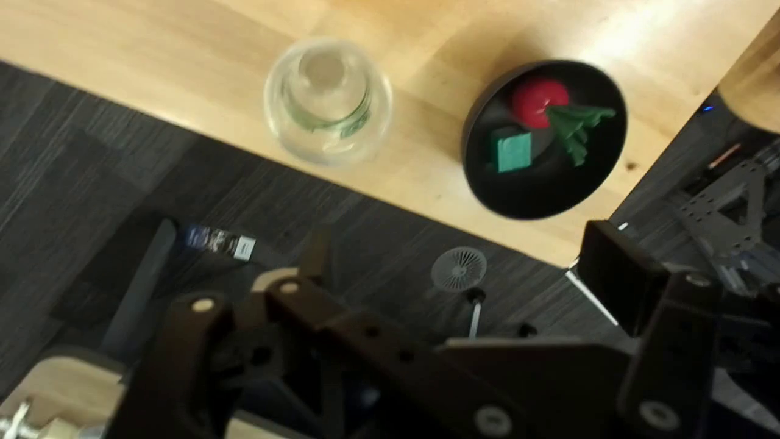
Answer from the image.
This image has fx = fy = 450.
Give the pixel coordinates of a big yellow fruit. I can't find the big yellow fruit in this picture.
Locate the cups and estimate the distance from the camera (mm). (329, 101), 449 mm
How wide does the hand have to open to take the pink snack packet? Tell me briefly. This image doesn't seem to have a pink snack packet in it.
